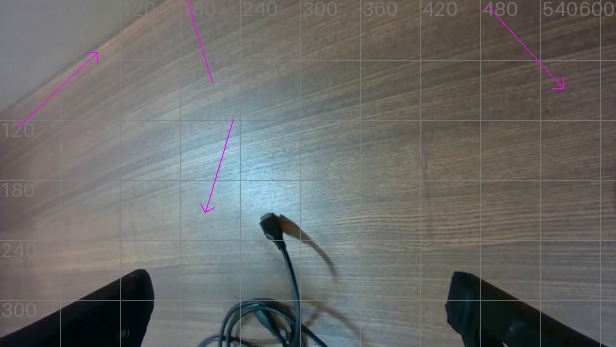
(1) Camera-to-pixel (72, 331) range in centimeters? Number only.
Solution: 6.3
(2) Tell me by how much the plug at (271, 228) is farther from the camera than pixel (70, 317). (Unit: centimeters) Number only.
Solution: 29.2
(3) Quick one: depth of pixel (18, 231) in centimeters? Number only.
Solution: 69.2
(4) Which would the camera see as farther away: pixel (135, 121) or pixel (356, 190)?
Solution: pixel (135, 121)
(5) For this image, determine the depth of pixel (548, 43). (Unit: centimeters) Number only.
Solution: 23.9
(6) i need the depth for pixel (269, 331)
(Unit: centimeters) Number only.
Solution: 36.6
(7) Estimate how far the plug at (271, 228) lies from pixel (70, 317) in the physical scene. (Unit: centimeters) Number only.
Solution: 29.4
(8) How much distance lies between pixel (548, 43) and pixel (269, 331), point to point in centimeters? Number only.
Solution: 38.9
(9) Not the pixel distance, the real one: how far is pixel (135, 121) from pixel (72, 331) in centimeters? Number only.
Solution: 48.9
